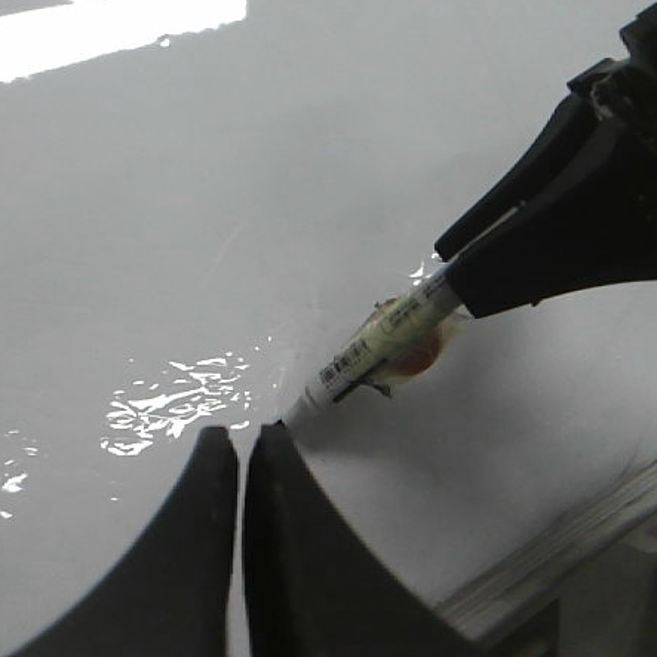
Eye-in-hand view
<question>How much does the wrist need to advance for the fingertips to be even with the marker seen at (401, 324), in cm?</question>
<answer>14.1 cm.</answer>
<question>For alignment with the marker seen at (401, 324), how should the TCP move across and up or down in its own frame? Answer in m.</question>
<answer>0.059 m to the right; 0.038 m down.</answer>
